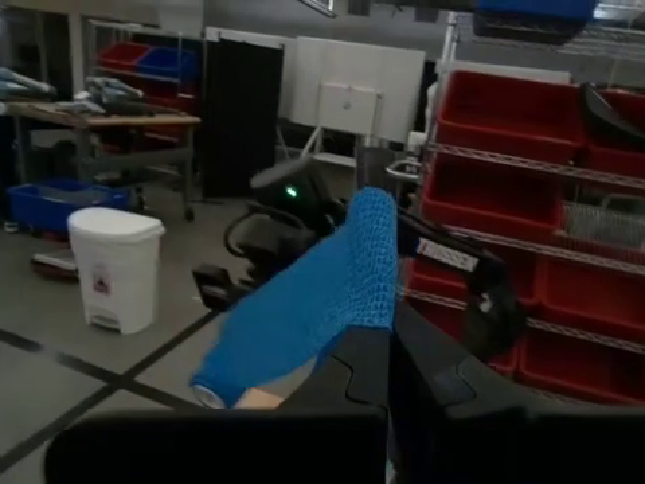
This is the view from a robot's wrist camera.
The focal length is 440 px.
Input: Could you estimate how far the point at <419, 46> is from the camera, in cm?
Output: Around 520.1 centimetres.
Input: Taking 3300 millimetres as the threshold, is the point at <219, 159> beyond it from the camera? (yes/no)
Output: Yes
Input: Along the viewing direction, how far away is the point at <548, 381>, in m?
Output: Maybe 1.839 metres.
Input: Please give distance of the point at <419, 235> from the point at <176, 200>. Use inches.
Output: Close to 190.4 inches.
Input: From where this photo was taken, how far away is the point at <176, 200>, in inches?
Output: Looks like 197.1 inches.
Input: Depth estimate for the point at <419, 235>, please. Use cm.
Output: It's 52.4 centimetres away.
